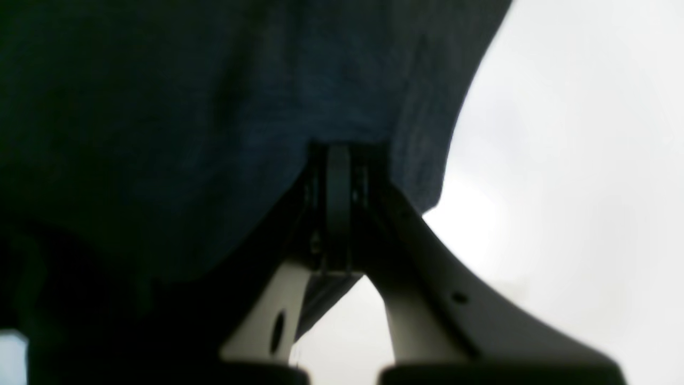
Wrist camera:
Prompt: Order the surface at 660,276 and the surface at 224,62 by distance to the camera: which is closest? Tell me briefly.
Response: The surface at 224,62.

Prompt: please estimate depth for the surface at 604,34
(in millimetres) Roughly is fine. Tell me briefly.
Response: It's 118 mm away.

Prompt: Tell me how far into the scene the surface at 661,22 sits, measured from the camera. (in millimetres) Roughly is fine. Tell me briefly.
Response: The surface at 661,22 sits about 117 mm away.

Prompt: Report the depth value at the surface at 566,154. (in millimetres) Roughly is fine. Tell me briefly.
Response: I'd estimate 130 mm.

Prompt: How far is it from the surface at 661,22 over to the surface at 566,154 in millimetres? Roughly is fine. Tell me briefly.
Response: Close to 63 mm.

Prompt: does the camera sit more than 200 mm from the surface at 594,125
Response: nope

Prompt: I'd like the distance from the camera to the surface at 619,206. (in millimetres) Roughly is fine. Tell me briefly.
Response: Estimated at 135 mm.

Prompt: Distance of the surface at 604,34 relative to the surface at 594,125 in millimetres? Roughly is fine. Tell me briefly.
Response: I'd say 37 mm.

